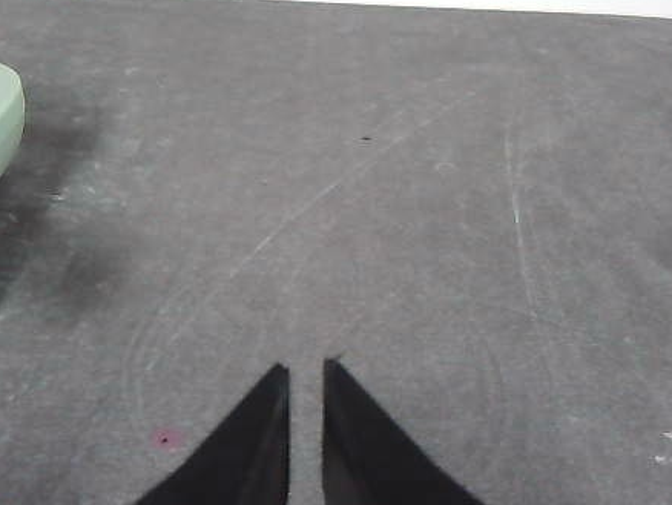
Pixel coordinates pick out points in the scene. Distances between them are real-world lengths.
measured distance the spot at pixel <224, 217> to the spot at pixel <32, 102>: 18.7 cm
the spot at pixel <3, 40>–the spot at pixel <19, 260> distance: 29.6 cm
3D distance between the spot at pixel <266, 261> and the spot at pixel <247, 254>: 1.1 cm
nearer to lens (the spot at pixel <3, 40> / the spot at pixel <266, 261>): The spot at pixel <266, 261>
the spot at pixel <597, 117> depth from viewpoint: 51.3 cm
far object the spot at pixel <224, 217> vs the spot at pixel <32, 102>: The spot at pixel <32, 102>
